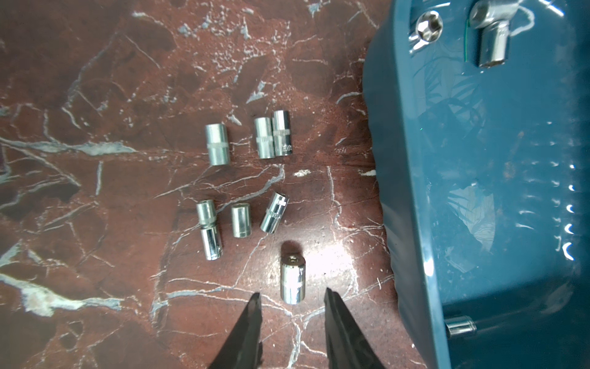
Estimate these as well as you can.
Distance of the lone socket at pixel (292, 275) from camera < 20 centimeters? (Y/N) Y.
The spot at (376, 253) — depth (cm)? 15.4 centimeters.
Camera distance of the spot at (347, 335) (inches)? 2.7 inches.
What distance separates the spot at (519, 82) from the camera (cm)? 14.0 centimeters.
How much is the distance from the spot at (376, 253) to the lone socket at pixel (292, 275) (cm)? 6.6 centimeters.
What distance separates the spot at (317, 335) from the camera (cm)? 16.1 centimeters.
